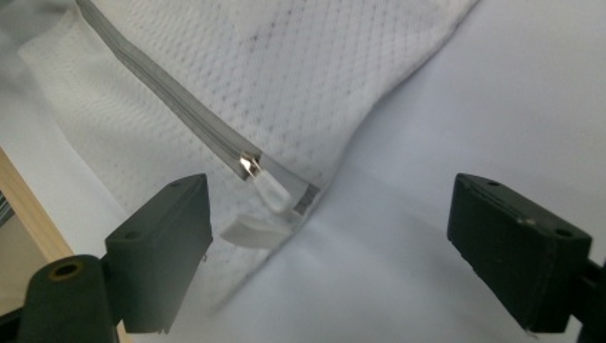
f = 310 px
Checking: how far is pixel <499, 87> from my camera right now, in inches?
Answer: roughly 5.6 inches
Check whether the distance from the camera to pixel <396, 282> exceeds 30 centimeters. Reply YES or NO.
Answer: NO
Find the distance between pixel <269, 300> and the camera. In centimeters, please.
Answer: roughly 14.1 centimeters
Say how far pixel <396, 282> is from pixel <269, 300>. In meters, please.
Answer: roughly 0.057 meters
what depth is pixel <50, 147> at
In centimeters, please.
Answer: roughly 22.1 centimeters
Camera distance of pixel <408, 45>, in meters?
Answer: roughly 0.162 meters
